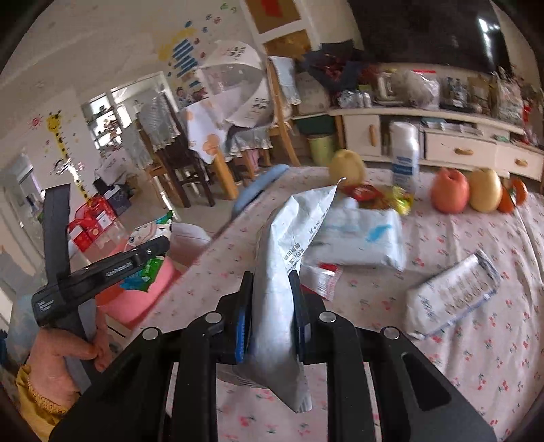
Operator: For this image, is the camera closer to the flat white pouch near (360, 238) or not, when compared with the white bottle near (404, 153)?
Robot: yes
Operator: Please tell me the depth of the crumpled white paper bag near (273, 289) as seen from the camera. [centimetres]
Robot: 9.1 cm
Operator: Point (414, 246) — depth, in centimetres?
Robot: 24.8 cm
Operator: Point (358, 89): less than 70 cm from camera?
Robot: no
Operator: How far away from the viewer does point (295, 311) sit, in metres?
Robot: 0.084 m
